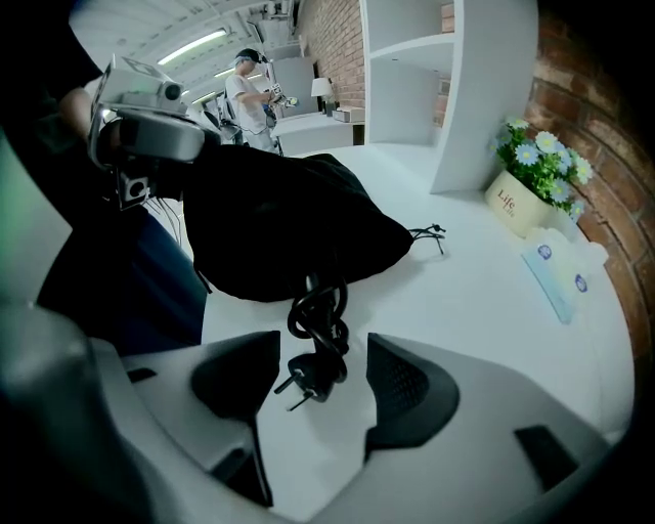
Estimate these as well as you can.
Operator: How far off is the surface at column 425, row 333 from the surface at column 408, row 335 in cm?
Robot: 1.7 centimeters.
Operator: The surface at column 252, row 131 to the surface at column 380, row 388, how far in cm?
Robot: 177.9 centimeters.
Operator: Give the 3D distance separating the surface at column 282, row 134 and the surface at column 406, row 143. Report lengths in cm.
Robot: 74.7 centimeters.
